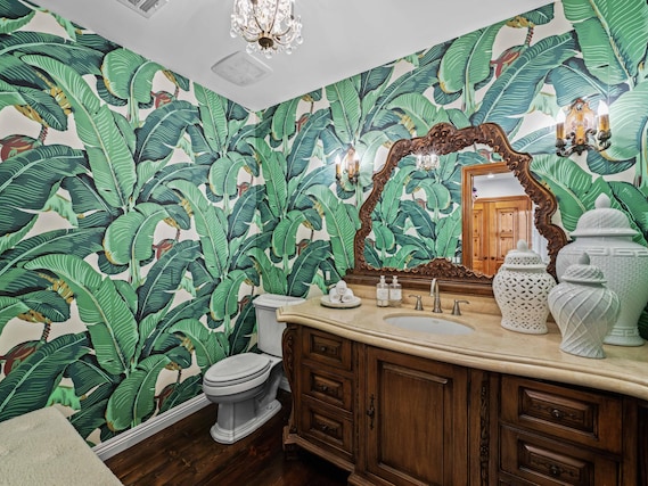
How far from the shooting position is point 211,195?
7.13 ft

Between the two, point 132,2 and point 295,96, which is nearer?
point 132,2

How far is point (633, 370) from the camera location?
0.89 metres

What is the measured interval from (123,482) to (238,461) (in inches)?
23.5

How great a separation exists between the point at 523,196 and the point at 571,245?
352mm

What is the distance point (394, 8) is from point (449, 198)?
1.08 metres

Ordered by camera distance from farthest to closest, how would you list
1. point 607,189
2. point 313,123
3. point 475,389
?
point 313,123 > point 607,189 > point 475,389

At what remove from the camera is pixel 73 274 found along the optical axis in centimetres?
151

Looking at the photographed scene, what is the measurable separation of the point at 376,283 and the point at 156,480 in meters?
1.68

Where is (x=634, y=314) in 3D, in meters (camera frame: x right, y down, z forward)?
(1.25, 0.29, 1.13)

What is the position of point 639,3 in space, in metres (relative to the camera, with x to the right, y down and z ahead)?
(1.43, -1.09, 1.28)

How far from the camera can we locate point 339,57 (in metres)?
1.84

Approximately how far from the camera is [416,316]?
162cm

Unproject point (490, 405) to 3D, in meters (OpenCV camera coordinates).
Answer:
(0.63, 0.61, 1.05)

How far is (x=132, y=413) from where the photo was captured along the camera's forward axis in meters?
1.72

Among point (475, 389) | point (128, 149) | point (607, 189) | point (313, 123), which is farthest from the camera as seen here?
point (313, 123)

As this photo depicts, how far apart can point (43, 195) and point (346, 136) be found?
1.87m

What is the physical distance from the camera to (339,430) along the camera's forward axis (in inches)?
57.3

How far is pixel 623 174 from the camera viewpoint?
1.31 meters

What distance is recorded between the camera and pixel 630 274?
1.12 metres

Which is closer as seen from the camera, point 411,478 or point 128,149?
point 411,478

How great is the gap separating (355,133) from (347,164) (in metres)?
0.24

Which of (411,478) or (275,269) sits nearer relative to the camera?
(411,478)
